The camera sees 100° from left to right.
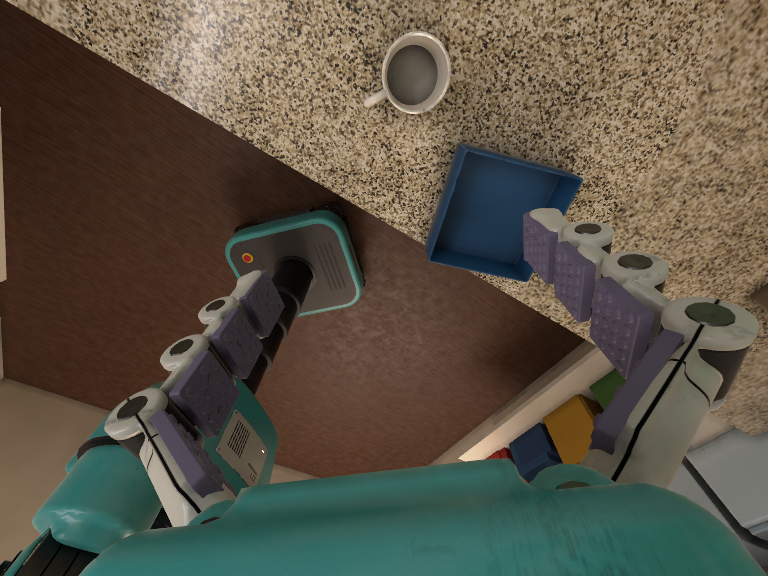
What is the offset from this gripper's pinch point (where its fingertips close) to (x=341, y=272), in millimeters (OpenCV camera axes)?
(-199, -60, 1326)

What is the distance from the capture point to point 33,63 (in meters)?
1.268

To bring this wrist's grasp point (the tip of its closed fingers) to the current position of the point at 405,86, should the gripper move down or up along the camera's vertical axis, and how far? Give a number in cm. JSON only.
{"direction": "up", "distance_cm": 30.4}

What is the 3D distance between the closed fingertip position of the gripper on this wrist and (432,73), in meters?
0.474

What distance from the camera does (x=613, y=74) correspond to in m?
0.496

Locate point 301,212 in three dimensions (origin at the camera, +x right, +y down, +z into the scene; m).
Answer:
(-0.376, -0.344, 1.467)

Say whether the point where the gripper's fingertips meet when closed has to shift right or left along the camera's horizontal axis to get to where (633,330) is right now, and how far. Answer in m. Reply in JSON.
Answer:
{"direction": "right", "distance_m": 0.056}

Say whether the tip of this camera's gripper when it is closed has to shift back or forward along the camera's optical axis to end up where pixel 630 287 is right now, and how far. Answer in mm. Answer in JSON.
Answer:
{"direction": "back", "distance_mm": 66}

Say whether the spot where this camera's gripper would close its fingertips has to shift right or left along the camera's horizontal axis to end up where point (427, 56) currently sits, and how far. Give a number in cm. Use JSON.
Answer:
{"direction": "right", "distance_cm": 6.1}

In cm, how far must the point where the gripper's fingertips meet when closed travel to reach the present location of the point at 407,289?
165.7

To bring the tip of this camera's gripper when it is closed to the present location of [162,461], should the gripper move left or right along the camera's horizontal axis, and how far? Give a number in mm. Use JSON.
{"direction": "left", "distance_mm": 54}

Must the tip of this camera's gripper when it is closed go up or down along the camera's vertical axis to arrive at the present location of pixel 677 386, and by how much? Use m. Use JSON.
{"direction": "down", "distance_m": 0.030}

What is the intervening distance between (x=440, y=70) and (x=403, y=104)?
7.0 cm

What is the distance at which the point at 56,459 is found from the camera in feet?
6.831

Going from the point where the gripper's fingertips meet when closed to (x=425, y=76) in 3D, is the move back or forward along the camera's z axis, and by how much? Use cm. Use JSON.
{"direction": "forward", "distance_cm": 34.7}

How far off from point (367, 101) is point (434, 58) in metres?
0.132

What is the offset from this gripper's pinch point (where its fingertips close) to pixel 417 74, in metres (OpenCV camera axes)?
(0.047, -0.317, 0.346)

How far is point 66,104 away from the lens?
1342 millimetres

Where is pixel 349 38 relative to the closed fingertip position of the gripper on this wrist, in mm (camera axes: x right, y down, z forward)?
(-55, -359, 329)

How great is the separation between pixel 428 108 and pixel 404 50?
0.119 m
